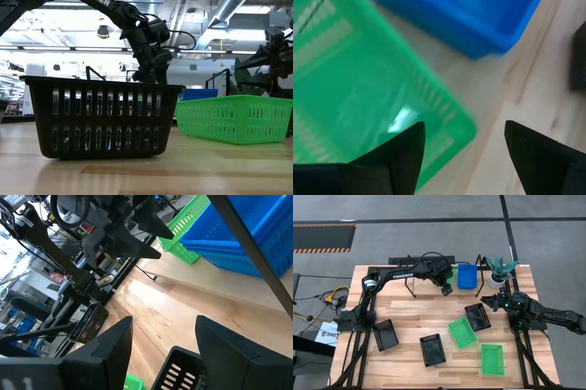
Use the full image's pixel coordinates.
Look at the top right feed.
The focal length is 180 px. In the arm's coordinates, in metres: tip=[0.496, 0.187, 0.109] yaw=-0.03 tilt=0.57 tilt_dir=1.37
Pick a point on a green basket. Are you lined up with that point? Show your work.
Green basket: pixel (354, 102)
Going straight down, the gripper lands at: (447, 132)
Error right in the picture ≈ -0.114 m
Error up in the picture ≈ 0.036 m
Picture right, in the arm's axes = (cos(yaw), sin(yaw)) = (cos(-0.03), sin(-0.03)) = (1.000, -0.030)
Picture up, in the arm's axes = (-sin(yaw), cos(yaw)) = (0.030, 1.000)
Move = error right × picture right + error up × picture up = -0.114 × (1.000, -0.030) + 0.036 × (0.030, 1.000) = (-0.113, 0.039) m
Target = tip + move = (0.496, 0.187) + (-0.113, 0.039) = (0.383, 0.226) m
Distance to move = √((-0.113)² + 0.039²) = 0.120 m
Lined up (within 0.02 m)? 0.120 ≥ 0.02, so no
